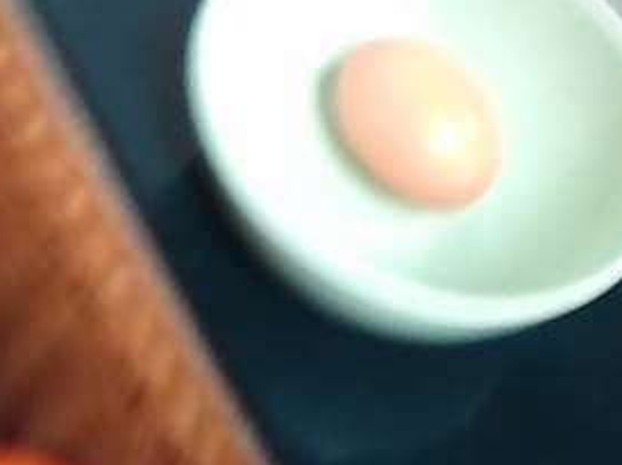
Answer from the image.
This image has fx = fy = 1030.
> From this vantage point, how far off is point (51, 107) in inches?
10.0 in
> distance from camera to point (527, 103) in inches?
13.8 in
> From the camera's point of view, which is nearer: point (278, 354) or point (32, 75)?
point (32, 75)
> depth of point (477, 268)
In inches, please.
12.7 in
